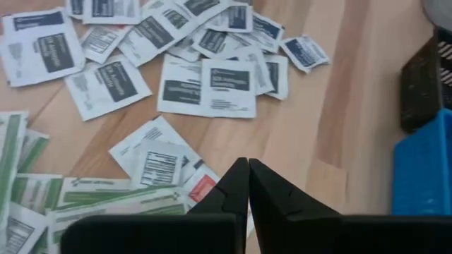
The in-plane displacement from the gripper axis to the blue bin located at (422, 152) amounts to 15 centimeters right and 3 centimeters down.
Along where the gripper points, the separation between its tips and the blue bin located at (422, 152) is 8 centimeters.
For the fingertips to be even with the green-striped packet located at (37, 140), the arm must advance 6 centimeters.
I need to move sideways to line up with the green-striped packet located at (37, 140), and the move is 15 centimeters left.
